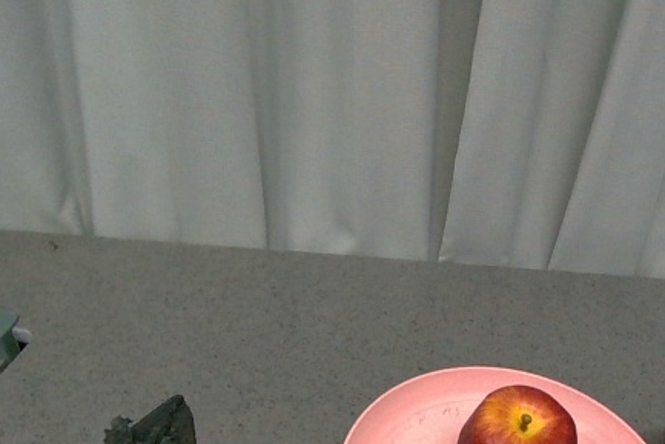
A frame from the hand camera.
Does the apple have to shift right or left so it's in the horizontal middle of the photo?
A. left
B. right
A
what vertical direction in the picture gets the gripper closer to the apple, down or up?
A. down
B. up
A
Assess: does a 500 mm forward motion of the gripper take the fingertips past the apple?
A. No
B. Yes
B
